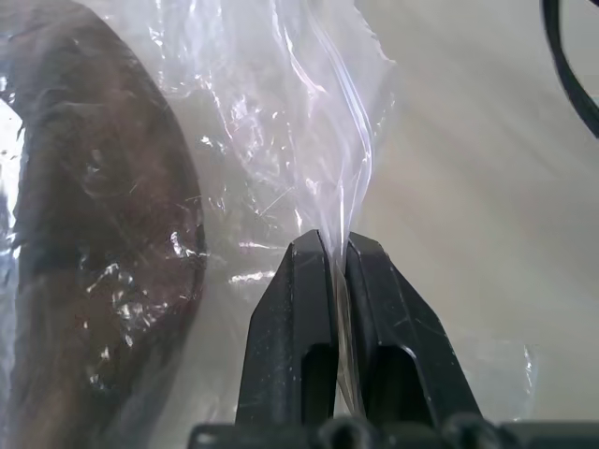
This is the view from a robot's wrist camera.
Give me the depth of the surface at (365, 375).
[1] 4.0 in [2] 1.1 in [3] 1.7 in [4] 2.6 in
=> [4] 2.6 in
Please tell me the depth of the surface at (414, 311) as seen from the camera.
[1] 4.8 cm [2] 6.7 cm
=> [2] 6.7 cm
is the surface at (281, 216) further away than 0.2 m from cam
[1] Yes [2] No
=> [2] No
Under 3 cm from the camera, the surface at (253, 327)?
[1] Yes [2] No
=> [2] No
